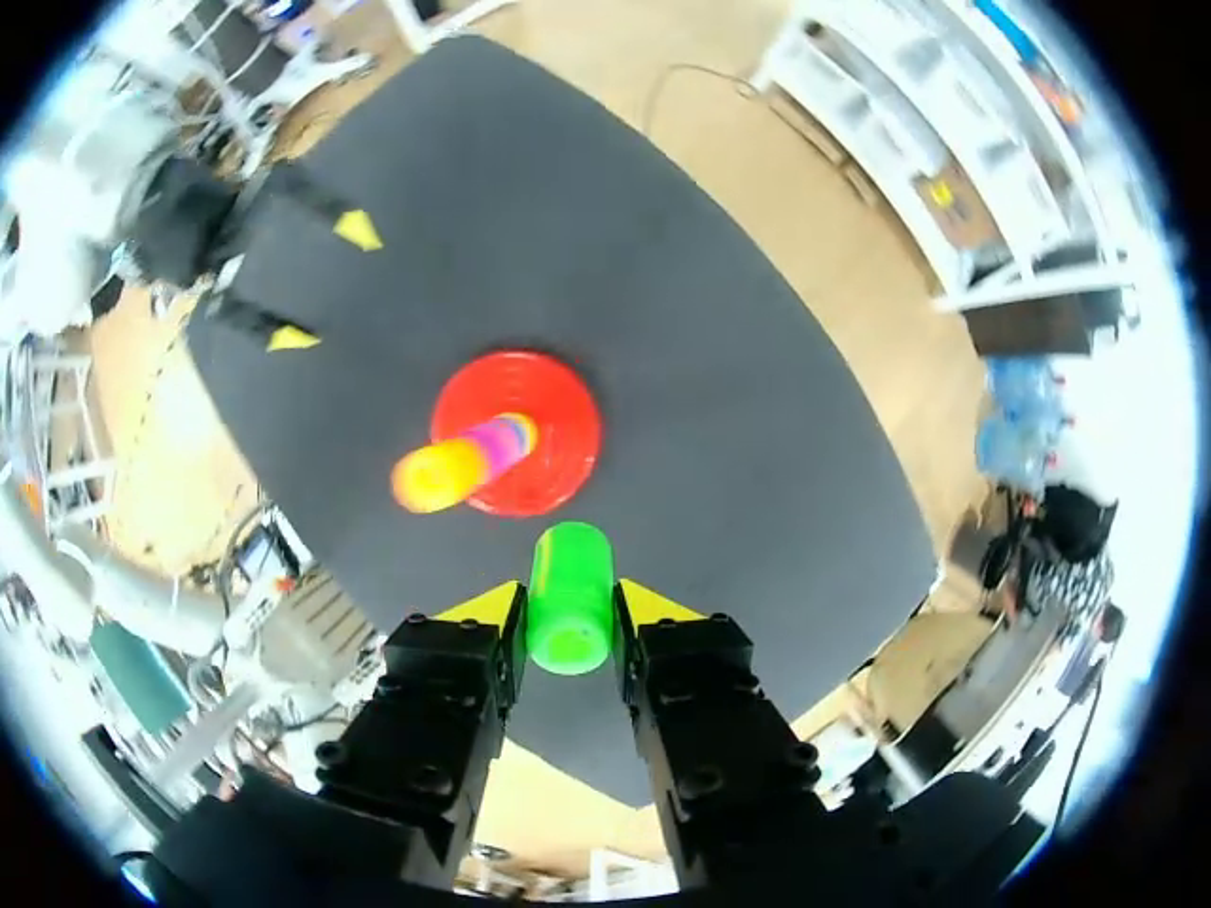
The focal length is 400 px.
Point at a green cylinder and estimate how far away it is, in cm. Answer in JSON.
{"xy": [570, 615], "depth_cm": 9.8}
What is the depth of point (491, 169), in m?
0.374
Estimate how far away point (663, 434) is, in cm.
41.5
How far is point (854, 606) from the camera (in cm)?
43.9
